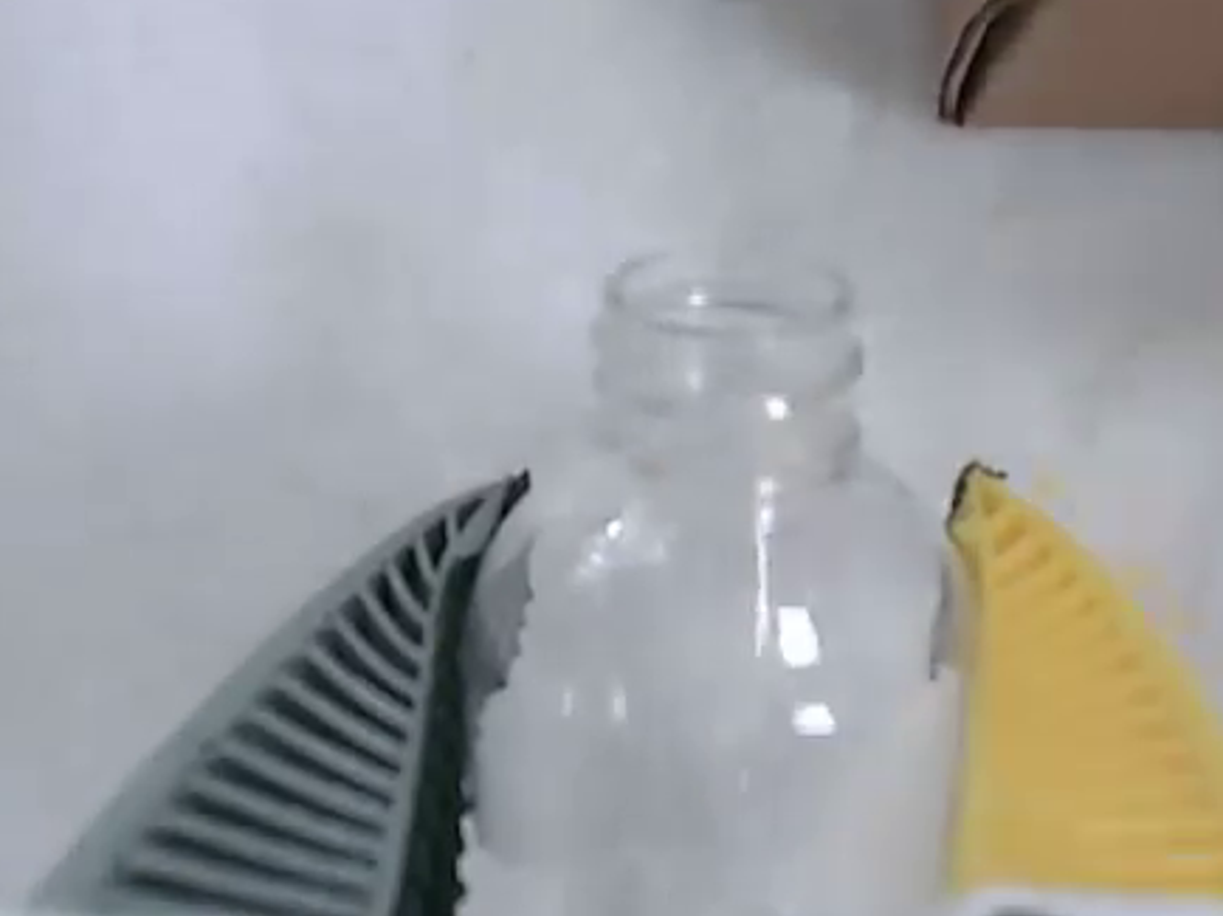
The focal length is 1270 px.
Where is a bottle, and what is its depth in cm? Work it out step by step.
Location: (717, 641)
Opposite edges: (472, 623), (962, 633)
Size in pixels = √((962 − 472)² + (633 − 623)²) = 490 px
Real size ≈ 4.0 cm
Distance = focal length × real size ÷ size in pixels = 1270 × 4.0 ÷ 490 = 10.4 cm
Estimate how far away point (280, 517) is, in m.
0.159
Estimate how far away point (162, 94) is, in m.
0.167
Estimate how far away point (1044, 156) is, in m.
0.164
